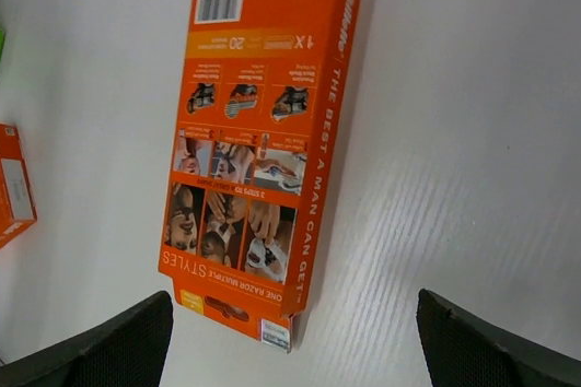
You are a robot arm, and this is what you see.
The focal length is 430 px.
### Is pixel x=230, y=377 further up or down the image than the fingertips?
down

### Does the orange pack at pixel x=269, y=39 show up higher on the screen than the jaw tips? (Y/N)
Y

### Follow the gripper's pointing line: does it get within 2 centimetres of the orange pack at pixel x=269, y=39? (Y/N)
N

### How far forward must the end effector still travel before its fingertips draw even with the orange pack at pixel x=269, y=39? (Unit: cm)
14.1 centimetres

